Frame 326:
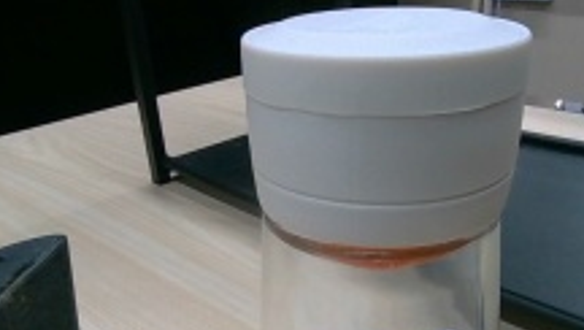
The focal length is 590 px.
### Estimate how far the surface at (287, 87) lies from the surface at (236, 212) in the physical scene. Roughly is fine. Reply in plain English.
The actual distance between the surface at (236, 212) and the surface at (287, 87) is close to 11 inches.

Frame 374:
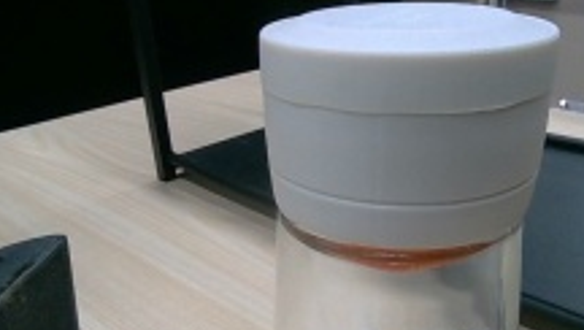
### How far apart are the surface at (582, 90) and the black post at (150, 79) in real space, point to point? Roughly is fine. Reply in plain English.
Between the surface at (582, 90) and the black post at (150, 79), the distance is 60 inches.

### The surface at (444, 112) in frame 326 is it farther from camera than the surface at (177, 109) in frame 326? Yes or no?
No

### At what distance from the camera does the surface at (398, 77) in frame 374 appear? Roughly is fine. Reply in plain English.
The camera is separated from the surface at (398, 77) in frame 374 by 4 inches.

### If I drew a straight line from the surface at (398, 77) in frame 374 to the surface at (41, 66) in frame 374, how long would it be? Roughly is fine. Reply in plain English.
The distance from the surface at (398, 77) in frame 374 to the surface at (41, 66) in frame 374 is 55 inches.

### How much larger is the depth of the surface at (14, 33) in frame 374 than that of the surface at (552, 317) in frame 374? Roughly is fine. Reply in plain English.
The surface at (14, 33) in frame 374 is more remote from the camera than the surface at (552, 317) in frame 374 by 42 inches.

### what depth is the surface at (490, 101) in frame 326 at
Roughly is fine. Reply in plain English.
Seen from the camera, the surface at (490, 101) in frame 326 lies at a depth of 4 inches.

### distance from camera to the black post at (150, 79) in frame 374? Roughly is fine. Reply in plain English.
The black post at (150, 79) in frame 374 has a depth from the camera of 16 inches.

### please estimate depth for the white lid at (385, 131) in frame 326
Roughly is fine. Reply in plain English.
The depth of the white lid at (385, 131) in frame 326 is 4 inches.

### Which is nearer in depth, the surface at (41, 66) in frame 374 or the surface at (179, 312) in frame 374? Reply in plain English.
Of the surface at (41, 66) in frame 374 and the surface at (179, 312) in frame 374, nearest the camera position is the surface at (179, 312) in frame 374.

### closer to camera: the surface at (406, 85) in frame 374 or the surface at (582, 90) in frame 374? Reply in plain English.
Between the surface at (406, 85) in frame 374 and the surface at (582, 90) in frame 374, the one more in the foreground is the surface at (406, 85) in frame 374.

